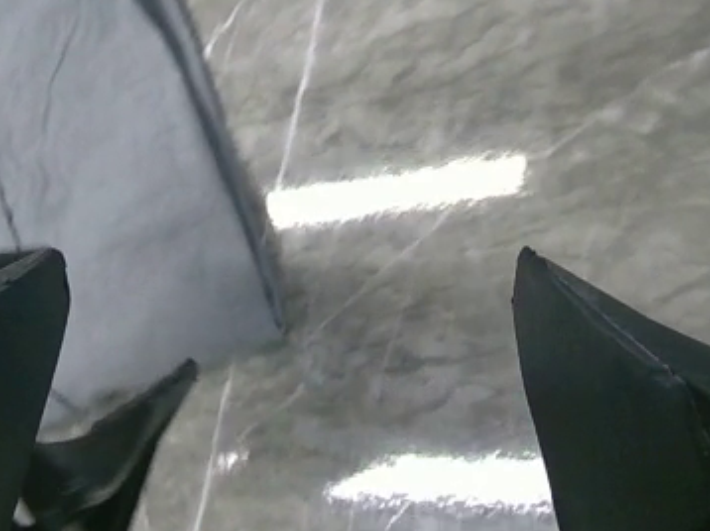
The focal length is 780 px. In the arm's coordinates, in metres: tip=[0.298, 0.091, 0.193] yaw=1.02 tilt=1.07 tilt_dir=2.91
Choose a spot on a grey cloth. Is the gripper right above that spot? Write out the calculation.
Grey cloth: at (52, 117)
Spot straight below the gripper: (534, 268)
Gap right in the picture ≈ -0.237 m
Gap up in the picture ≈ 0.076 m
Picture right, in the arm's axes = (cos(yaw), sin(yaw)) = (cos(1.02), sin(1.02)) = (0.523, 0.852)
Picture up, in the arm's axes = (-sin(yaw), cos(yaw)) = (-0.852, 0.523)
Move = gap right · picture right + gap up · picture up = -0.237 · (0.523, 0.852) + 0.076 · (-0.852, 0.523) = (-0.189, -0.162) m
New position = tip + move = (0.298, 0.091) + (-0.189, -0.162) = (0.109, -0.071) m
Length of the move = √((-0.189)² + (-0.162)²) = 0.249 m
Lined up (within 0.02 m)? 0.249 ≥ 0.02, so no
